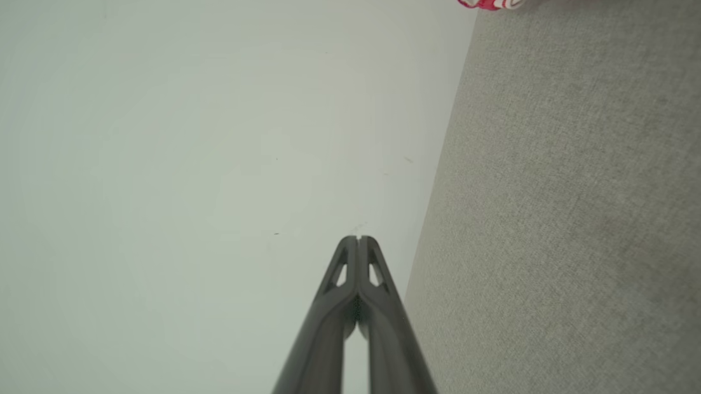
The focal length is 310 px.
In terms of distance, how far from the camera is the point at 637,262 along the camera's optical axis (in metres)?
0.128

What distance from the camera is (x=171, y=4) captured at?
0.400m

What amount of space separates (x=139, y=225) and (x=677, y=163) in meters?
0.592

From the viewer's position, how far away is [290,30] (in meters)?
0.418

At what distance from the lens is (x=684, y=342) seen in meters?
0.105

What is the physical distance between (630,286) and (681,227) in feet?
0.109

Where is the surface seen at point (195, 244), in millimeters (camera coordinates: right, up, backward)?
(-241, -75, -495)

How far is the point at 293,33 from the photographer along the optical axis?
0.418m

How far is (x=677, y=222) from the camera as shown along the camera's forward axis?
113mm

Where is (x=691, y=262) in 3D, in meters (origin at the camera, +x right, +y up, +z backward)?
(0.127, -0.024, -0.106)

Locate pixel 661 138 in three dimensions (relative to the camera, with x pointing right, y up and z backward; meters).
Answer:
(0.131, 0.025, -0.123)

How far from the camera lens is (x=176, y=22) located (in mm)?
405

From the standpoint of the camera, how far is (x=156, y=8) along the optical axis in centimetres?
40.2

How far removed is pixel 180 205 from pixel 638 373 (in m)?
0.523

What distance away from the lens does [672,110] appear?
0.393ft
